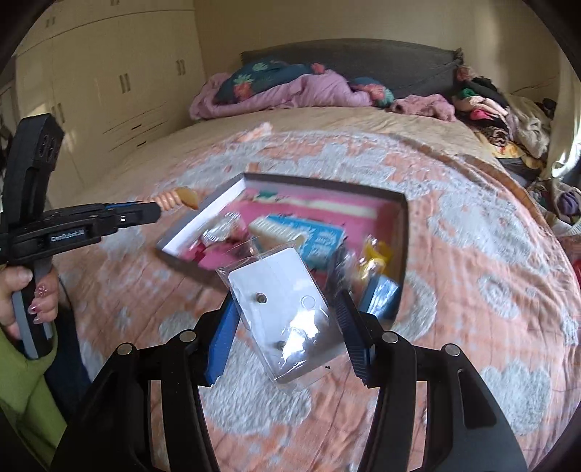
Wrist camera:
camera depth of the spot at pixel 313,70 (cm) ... 141.4
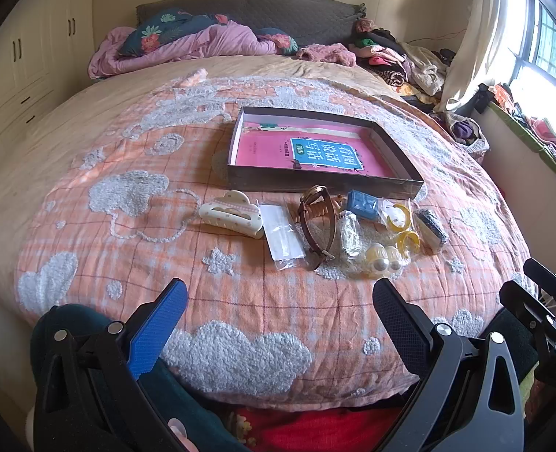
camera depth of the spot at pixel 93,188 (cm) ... 28.1
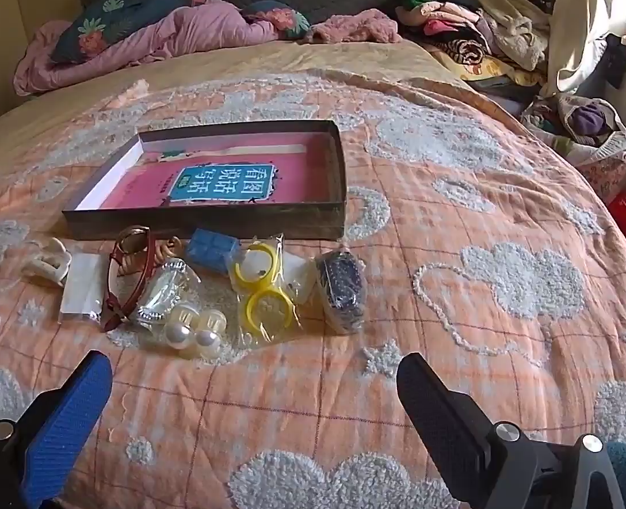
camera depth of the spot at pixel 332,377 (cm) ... 23.6
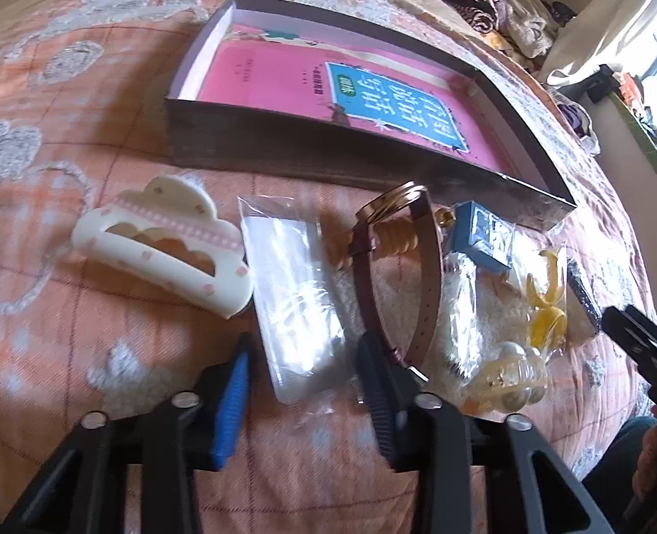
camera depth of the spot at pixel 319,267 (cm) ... 12.8
